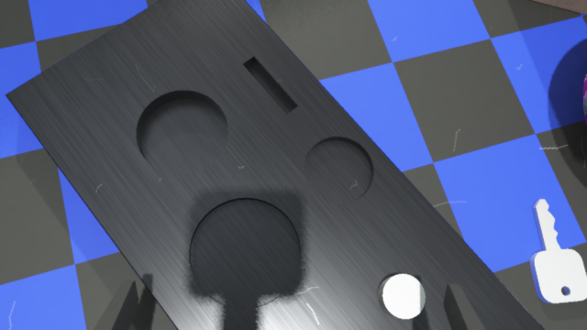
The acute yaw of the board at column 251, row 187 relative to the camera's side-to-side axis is 50 degrees.
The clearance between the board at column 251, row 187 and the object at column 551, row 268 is 0.013 metres.
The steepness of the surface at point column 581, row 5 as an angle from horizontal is 90 degrees.
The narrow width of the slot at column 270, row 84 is 0.006 metres.
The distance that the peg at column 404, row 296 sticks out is 0.008 metres.
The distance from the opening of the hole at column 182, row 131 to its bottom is 0.008 metres.
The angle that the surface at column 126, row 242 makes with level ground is 0 degrees.
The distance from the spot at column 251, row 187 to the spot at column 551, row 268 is 0.126 metres.
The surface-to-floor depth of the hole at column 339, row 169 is 0.004 metres.
